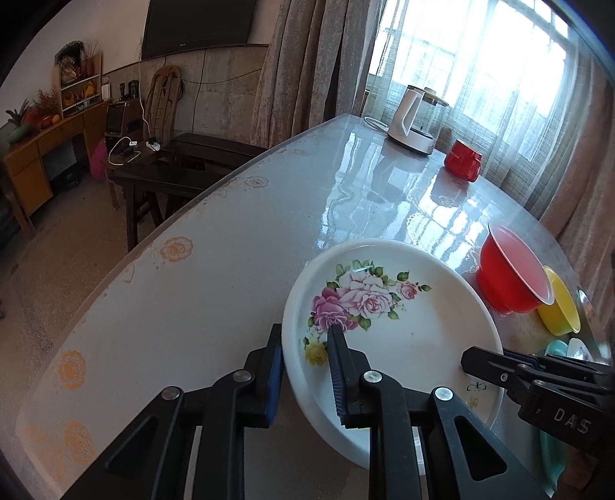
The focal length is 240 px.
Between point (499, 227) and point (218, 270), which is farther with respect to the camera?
point (499, 227)

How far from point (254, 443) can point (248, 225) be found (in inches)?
6.17

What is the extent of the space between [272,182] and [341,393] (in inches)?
8.77

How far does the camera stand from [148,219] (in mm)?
1156

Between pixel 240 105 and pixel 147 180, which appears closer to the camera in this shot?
pixel 147 180

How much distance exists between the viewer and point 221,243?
0.556ft

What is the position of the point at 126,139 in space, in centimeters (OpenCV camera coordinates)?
(-120.0, -86.8, 106.7)

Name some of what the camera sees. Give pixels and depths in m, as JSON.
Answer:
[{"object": "white plate", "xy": [403, 334], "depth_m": 0.143}, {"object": "table", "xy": [215, 245], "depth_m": 0.167}, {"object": "white kettle", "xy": [410, 118], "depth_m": 0.426}, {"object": "red mug", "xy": [463, 159], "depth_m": 0.422}]

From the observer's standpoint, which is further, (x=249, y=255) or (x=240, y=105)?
(x=240, y=105)

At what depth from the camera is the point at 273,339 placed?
0.340ft

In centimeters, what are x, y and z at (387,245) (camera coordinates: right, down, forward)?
(5.9, -1.7, 16.2)

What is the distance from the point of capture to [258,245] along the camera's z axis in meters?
0.175

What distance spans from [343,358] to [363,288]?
0.074 metres

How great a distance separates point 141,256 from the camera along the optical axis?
0.145 m

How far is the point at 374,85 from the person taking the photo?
0.737 m

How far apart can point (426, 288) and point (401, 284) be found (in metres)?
0.021

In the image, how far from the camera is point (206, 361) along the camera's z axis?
11.2cm

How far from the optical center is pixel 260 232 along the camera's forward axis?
18.6 centimetres
